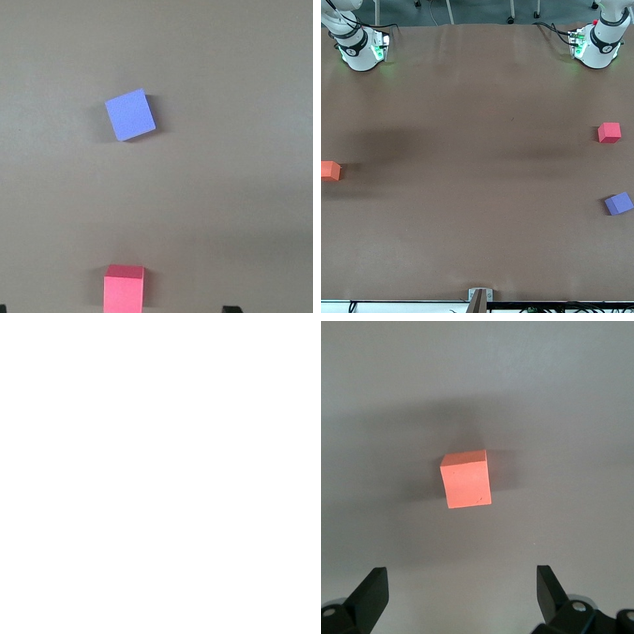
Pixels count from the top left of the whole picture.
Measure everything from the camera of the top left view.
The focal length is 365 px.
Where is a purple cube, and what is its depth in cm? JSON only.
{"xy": [130, 114], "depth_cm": 54.0}
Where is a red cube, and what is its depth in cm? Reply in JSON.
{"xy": [124, 290], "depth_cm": 57.5}
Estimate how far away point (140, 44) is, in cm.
58.3
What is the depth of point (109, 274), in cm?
58.7
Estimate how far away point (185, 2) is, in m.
0.57
